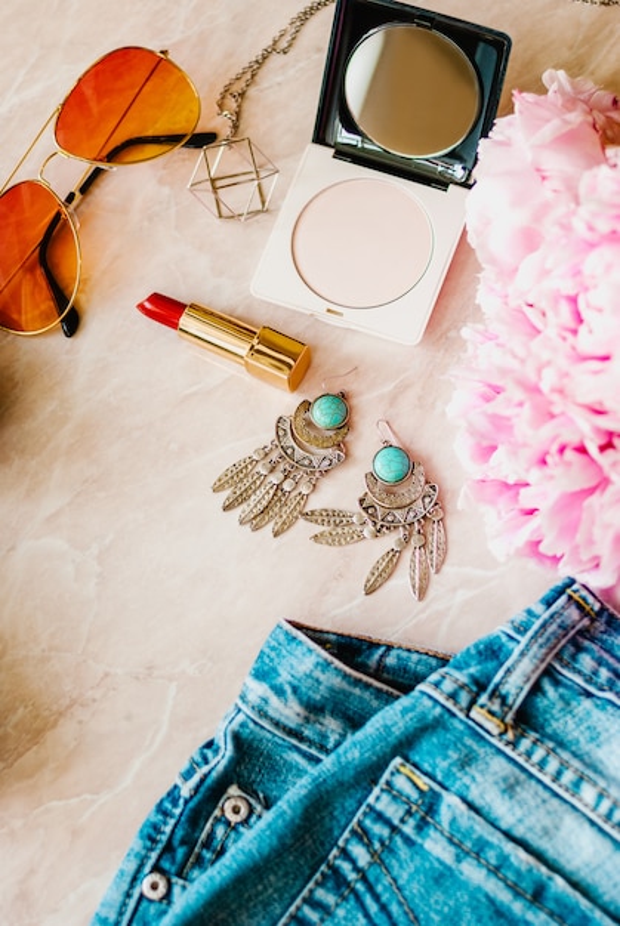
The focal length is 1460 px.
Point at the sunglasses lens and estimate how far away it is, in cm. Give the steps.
Pixel: (127, 108)
Edge pixels: (56, 133), (193, 86)
Size in the image = √((193 − 56)² + (133 − 86)²) = 145 px
Real size ≈ 5.9 cm
Distance = focal length × real size ÷ size in the image = 1460 × 5.9 ÷ 145 = 59.4 cm
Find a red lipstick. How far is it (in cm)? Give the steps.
Pixel: (234, 340)
Edge pixels: (142, 301), (305, 372)
Size in the image = √((305 − 142)² + (372 − 301)²) = 178 px
Real size ≈ 7.0 cm
Distance = focal length × real size ÷ size in the image = 1460 × 7.0 ÷ 178 = 57.4 cm
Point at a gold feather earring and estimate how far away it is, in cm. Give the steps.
Pixel: (392, 515)
Edge pixels: (381, 422), (418, 599)
Size in the image = √((418 − 381)² + (599 − 422)²) = 181 px
Real size ≈ 7.1 cm
Distance = focal length × real size ÷ size in the image = 1460 × 7.1 ÷ 181 = 57.3 cm
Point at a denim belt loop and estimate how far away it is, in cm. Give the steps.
Pixel: (531, 660)
Edge pixels: (481, 725), (585, 589)
Size in the image = √((585 − 481)² + (725 − 589)²) = 171 px
Real size ≈ 6.0 cm
Distance = focal length × real size ÷ size in the image = 1460 × 6.0 ÷ 171 = 51.2 cm
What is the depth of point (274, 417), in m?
0.586
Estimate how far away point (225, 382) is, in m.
0.588
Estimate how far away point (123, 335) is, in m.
0.597
